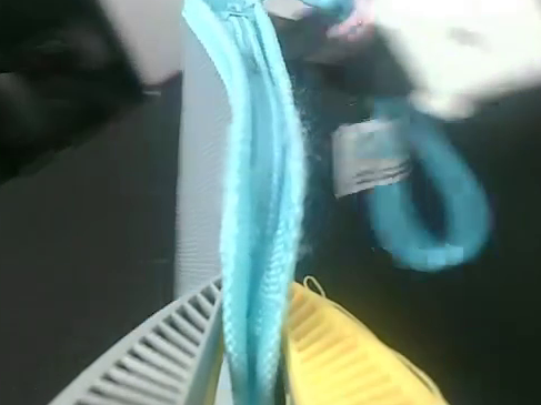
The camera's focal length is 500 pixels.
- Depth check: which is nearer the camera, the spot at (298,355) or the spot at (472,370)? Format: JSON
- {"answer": "spot at (298,355)"}
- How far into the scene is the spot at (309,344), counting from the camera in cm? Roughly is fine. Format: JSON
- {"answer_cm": 10}
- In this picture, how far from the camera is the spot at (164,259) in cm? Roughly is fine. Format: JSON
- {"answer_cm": 36}
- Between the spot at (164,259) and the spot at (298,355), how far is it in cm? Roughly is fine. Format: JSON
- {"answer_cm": 28}
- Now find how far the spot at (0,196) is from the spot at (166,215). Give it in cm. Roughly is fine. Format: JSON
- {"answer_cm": 17}
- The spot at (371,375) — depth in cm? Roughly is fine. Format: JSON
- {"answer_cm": 9}
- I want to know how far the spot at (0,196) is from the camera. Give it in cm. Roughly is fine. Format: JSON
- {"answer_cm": 46}
